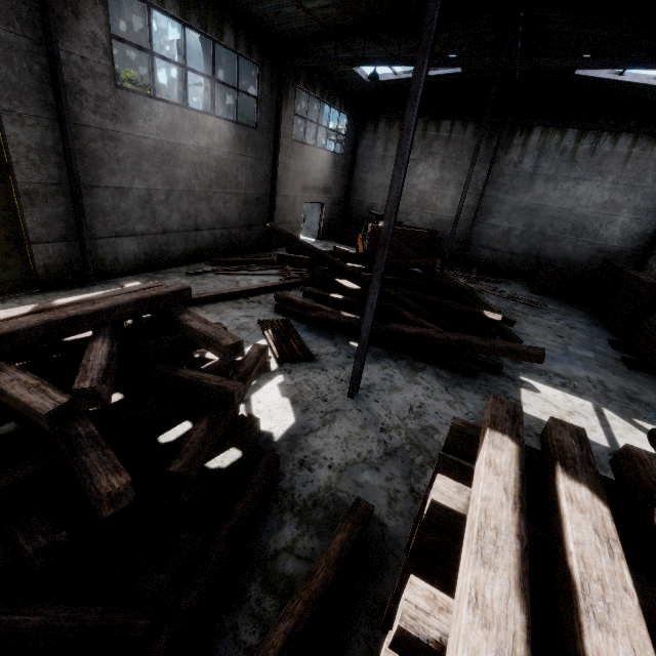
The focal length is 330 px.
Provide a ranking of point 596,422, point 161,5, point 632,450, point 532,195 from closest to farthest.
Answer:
point 632,450 < point 596,422 < point 161,5 < point 532,195

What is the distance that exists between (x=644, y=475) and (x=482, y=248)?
1858 centimetres

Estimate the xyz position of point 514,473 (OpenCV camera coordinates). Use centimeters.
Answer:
(118, 92, 209)

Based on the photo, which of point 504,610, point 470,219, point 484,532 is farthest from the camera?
point 470,219

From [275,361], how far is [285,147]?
11.7m

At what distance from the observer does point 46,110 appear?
23.4 ft

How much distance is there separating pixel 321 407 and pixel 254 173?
11.2 metres

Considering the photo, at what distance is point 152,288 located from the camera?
4270 millimetres

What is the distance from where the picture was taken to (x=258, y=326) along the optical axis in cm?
809

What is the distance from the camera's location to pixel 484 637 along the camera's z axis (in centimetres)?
128

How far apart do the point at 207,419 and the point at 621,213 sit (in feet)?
66.9

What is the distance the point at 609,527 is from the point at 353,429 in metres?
3.62

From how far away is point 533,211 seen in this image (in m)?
17.1

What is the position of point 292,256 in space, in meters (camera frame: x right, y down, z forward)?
(-1.02, -2.05, 9.45)

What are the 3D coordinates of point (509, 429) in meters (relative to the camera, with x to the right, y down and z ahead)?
(1.37, 0.77, 2.48)

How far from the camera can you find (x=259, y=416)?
518 centimetres

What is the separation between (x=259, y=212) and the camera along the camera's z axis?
1436 centimetres

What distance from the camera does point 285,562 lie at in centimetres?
331

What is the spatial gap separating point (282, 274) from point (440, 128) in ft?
42.7

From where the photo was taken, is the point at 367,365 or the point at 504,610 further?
the point at 367,365

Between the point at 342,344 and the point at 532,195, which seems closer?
the point at 342,344

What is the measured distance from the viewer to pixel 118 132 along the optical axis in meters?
8.51

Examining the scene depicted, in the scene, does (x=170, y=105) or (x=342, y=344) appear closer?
(x=342, y=344)
